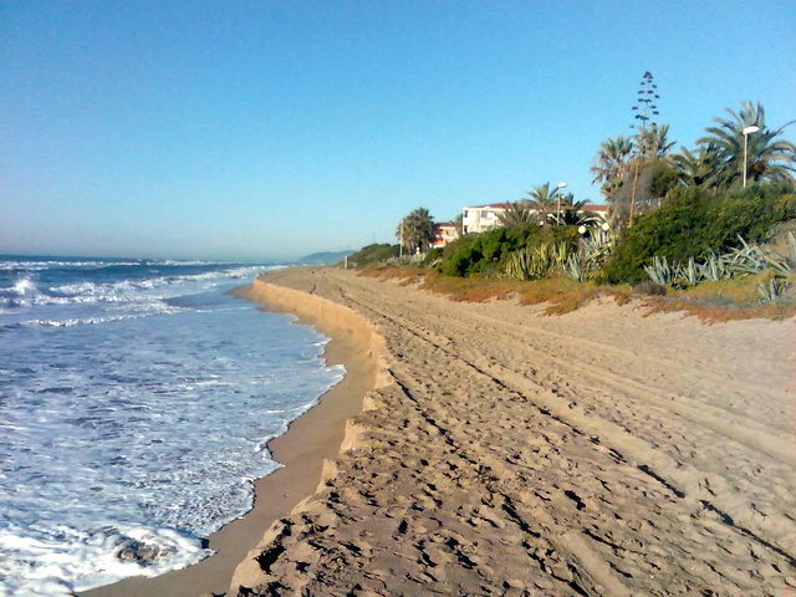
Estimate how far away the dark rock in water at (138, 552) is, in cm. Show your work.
Edge pixels: (119, 548), (157, 557)
Real size ≈ 29.7 cm
Apparent size = √((157 - 119)² + (557 - 548)²) = 39 px
Focal length ≈ 560 px
Depth = focal length · real size / apparent size = 560 · 29.7 / 39 = 426.5 cm
